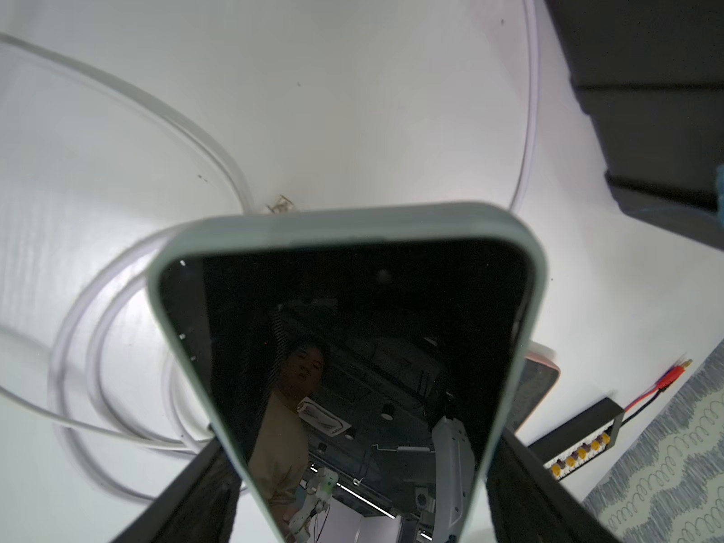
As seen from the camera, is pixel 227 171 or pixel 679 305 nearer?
pixel 227 171

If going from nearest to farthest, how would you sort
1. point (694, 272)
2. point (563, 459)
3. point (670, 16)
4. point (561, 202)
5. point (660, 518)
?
point (670, 16) → point (561, 202) → point (694, 272) → point (563, 459) → point (660, 518)

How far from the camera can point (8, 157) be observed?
93 millimetres

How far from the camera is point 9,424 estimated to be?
0.127 metres

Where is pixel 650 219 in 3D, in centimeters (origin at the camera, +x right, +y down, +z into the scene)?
(17.2, -2.9, 17.9)

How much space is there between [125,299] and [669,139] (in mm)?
230

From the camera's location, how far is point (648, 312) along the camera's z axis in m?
0.275

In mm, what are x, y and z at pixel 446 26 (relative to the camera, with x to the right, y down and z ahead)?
(33, -89, 116)

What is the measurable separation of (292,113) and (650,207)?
197mm

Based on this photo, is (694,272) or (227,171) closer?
(227,171)

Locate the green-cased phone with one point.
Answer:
(357, 328)

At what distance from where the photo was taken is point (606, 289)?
234 mm

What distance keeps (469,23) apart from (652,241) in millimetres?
223

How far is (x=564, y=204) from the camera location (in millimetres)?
180

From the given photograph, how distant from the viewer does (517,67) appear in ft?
0.432

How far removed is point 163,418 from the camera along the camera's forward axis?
0.488 ft

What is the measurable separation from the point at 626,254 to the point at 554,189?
0.353 feet

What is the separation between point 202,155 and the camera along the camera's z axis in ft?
0.355
